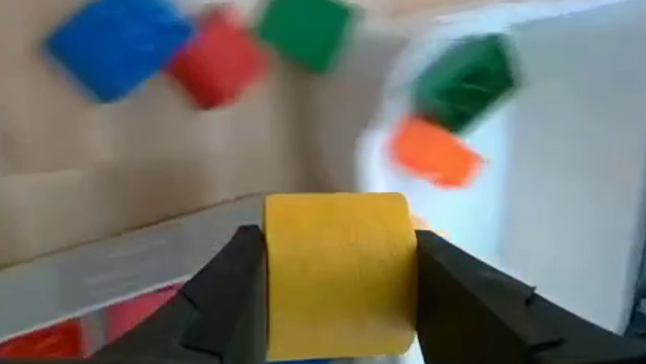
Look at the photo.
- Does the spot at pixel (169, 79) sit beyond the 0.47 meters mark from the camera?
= nope
